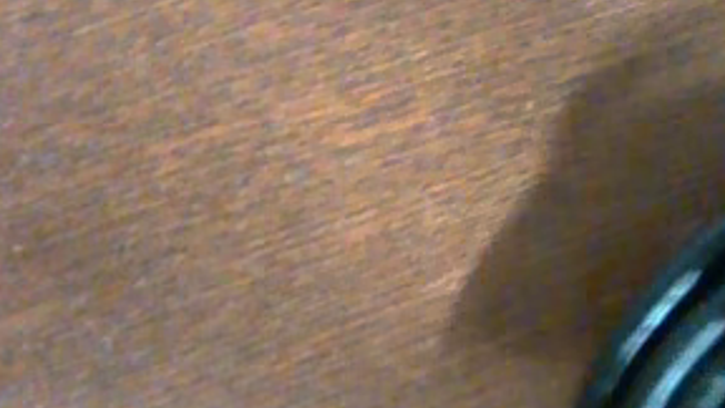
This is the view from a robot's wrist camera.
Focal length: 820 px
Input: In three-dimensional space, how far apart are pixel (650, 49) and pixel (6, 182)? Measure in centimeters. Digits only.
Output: 11
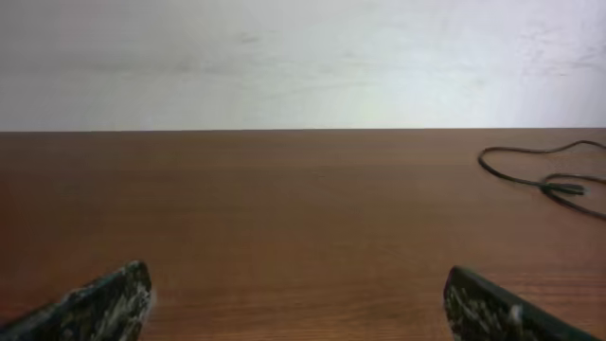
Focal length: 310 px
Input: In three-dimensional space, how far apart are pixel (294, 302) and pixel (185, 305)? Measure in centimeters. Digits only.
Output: 10
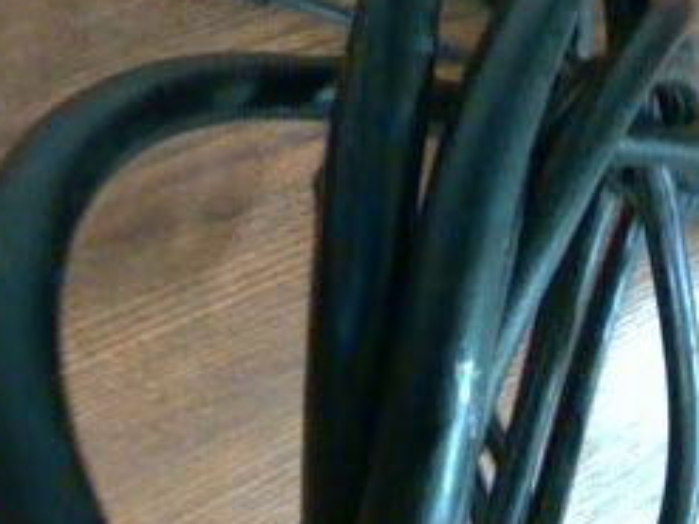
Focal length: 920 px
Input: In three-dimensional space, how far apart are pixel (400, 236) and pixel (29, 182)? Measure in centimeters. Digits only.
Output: 3
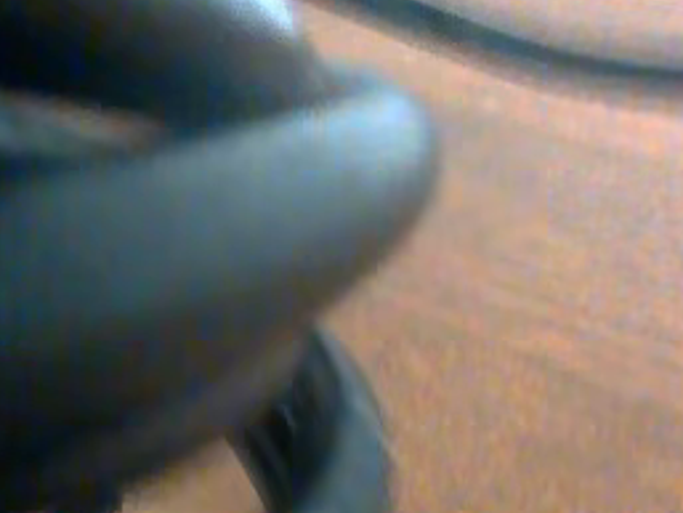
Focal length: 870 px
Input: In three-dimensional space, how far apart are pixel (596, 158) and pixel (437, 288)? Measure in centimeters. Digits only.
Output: 9
